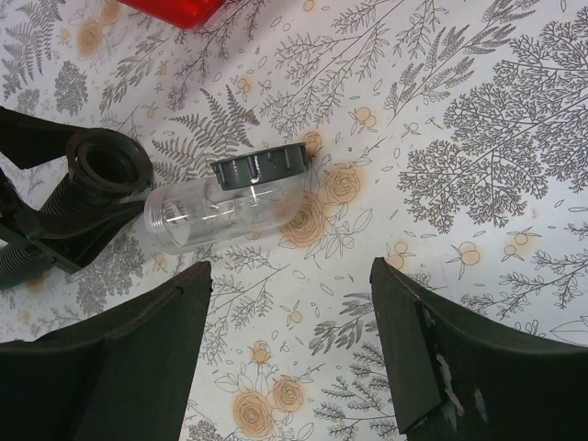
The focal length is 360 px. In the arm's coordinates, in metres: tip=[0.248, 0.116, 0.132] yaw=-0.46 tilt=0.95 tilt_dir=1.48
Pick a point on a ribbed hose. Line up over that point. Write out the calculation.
Ribbed hose: at (21, 266)
Spot straight below the gripper: (369, 249)
Error right in the picture ≈ -0.363 m
Error up in the picture ≈ -0.029 m
Picture right, in the arm's axes = (cos(yaw), sin(yaw)) = (cos(-0.46), sin(-0.46)) = (0.896, -0.444)
Picture up, in the arm's axes = (-sin(yaw), cos(yaw)) = (0.444, 0.896)
Move = error right × picture right + error up × picture up = -0.363 × (0.896, -0.444) + (-0.029) × (0.444, 0.896) = (-0.338, 0.135) m
New position = tip + move = (0.248, 0.116) + (-0.338, 0.135) = (-0.090, 0.251) m
Distance to move = √((-0.338)² + 0.135²) = 0.364 m
Already lined up (within 0.02 m)? 0.364 ≥ 0.02, so no
